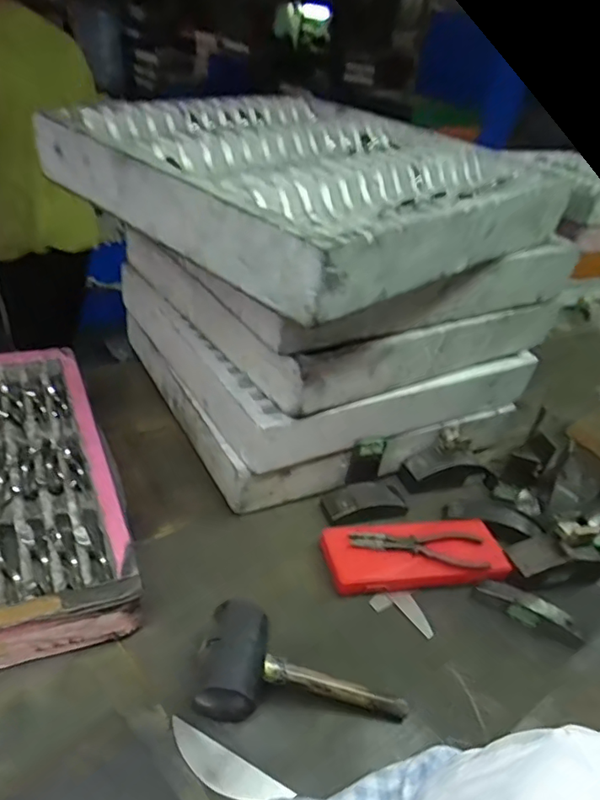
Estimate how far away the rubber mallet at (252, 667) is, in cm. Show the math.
Endpoints: (193, 705), (407, 705)
Physical span ≈ 23.9 cm
Span in the image = 407 − 193 = 214 px
Focal length ≈ 560 px
Distance = focal length × physical span / span in the image = 560 × 23.9 / 214 = 62.5 cm
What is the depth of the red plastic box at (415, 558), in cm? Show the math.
Endpoints: (325, 563), (501, 548)
Physical span ≈ 25.0 cm
Span in the image = √((501 − 325)² + (563 − 548)²) = 177 px
Distance = focal length × physical span / span in the image = 560 × 25.0 / 177 = 79.1 cm
